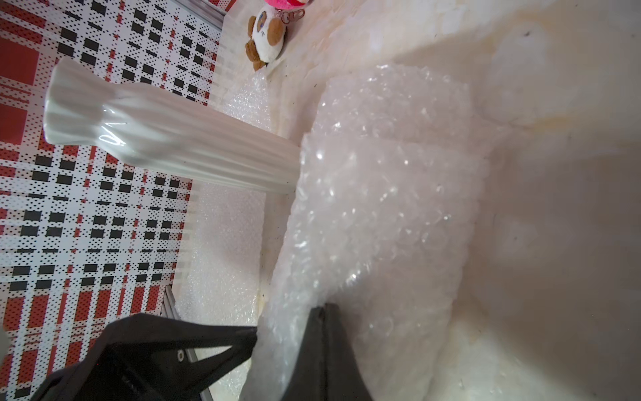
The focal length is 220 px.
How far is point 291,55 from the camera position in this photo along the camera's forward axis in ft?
1.007

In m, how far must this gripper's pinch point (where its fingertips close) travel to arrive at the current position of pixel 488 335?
0.084

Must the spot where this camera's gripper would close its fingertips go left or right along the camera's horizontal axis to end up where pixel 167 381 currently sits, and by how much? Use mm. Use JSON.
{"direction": "left", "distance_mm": 98}

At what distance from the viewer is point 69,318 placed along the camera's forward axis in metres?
0.541

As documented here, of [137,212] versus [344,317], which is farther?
[137,212]

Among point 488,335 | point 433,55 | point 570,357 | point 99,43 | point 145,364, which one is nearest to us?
point 570,357

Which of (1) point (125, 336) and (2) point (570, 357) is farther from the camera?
(1) point (125, 336)

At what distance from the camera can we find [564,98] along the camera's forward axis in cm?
10.4

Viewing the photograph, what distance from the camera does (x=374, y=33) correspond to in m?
0.197

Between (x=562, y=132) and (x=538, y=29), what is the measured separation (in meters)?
0.054

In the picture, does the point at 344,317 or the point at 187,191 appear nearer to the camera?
the point at 344,317

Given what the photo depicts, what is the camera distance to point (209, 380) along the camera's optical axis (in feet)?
0.482

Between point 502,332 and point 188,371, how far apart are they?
0.188m

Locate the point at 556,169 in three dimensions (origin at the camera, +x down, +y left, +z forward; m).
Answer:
(-0.012, -0.106, 0.102)

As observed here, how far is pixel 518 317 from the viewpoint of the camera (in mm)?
104

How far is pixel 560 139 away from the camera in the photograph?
10.3 centimetres

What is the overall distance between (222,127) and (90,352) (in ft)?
0.501

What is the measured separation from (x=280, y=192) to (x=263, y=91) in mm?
189

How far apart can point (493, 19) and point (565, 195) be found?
0.102 m

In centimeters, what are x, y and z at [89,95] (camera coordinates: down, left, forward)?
(-5.9, 14.3, 13.8)

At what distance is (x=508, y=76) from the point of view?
121 mm

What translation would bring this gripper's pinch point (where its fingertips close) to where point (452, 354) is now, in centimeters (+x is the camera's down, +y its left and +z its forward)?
(2.8, -7.0, 2.5)

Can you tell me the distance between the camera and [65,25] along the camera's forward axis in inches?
19.26

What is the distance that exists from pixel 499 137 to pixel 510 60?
0.131ft

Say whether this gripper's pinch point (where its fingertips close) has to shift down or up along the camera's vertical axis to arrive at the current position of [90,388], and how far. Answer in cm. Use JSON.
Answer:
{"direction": "down", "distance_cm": 3.6}

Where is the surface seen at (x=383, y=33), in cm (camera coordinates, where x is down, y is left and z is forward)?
(-12.9, -5.1, 19.0)

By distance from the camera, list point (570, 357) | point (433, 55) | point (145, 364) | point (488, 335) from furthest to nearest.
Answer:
point (433, 55), point (145, 364), point (488, 335), point (570, 357)
